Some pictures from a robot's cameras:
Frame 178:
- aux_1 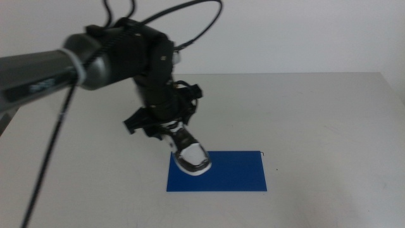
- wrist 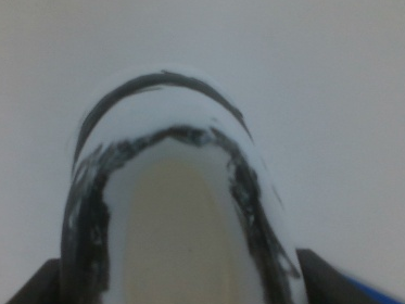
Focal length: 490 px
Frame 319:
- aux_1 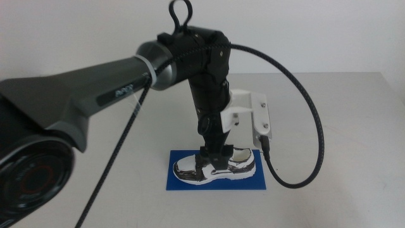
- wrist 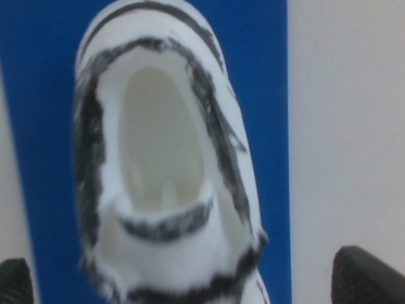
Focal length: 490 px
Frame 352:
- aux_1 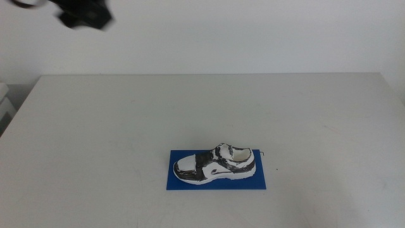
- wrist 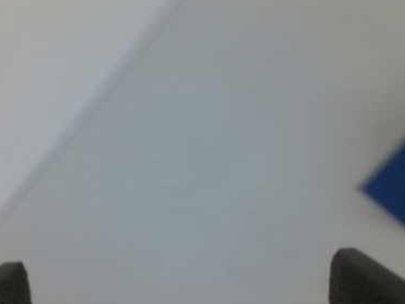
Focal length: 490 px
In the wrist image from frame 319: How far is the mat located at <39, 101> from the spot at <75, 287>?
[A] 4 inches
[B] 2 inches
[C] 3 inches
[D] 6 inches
C
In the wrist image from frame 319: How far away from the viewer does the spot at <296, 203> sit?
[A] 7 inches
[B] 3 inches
A
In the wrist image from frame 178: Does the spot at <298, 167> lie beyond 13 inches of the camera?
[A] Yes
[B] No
B
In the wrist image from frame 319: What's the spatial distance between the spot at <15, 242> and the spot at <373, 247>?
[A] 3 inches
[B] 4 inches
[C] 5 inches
C
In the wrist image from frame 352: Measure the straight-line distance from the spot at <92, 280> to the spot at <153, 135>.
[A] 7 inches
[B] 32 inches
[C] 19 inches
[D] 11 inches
A
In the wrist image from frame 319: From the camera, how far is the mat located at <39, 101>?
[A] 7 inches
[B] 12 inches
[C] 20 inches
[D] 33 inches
A
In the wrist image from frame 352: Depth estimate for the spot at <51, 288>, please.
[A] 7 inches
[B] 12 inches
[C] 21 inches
C
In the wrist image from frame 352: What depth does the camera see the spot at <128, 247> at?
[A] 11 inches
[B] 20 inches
B
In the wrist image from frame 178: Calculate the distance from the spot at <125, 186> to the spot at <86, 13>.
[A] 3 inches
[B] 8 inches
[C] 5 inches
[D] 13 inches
C
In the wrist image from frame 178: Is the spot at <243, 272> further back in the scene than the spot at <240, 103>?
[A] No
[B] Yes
A
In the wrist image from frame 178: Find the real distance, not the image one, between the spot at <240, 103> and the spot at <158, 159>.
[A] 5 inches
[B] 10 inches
A
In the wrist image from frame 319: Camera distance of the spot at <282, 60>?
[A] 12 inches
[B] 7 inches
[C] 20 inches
B
